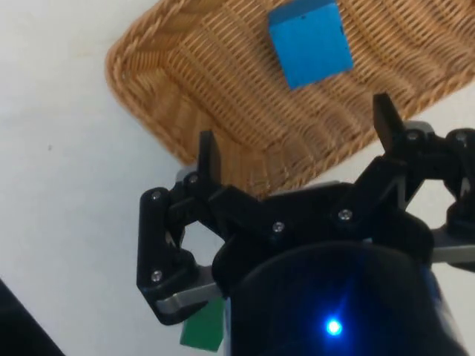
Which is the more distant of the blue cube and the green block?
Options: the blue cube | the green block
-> the green block
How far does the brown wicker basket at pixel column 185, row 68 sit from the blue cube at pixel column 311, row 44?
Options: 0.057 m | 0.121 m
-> 0.121 m
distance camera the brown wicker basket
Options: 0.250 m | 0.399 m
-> 0.399 m
